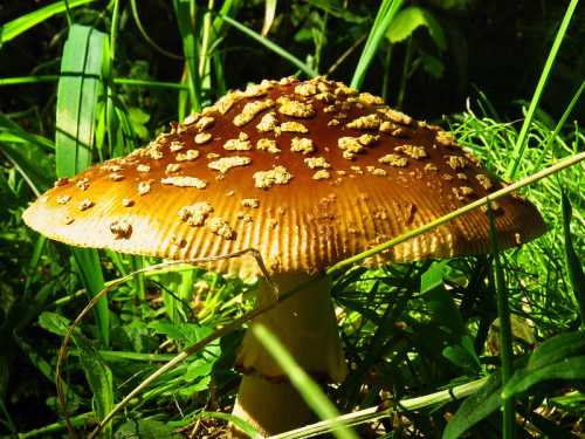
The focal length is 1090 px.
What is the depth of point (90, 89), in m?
0.304
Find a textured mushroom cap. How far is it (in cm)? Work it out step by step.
Pixel: (283, 184)
Edge pixels: (23, 215), (525, 201)
Span in the image = sqrt((525 - 23)^2 + (215 - 201)^2) = 502 px
Physical span ≈ 11.4 cm
Depth = focal length * physical span / span in the image = 1090 * 11.4 / 502 = 24.8 cm
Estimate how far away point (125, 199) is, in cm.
24.5
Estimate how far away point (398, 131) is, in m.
0.264
